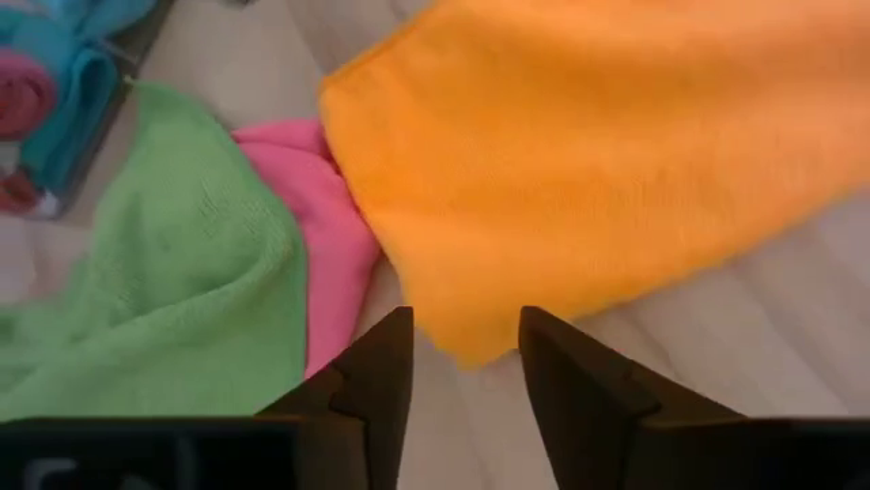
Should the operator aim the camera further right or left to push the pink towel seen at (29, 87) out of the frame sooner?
right
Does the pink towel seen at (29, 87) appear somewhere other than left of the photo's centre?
no
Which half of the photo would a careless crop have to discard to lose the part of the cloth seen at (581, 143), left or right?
right
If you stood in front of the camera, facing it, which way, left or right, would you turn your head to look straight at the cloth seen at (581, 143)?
left
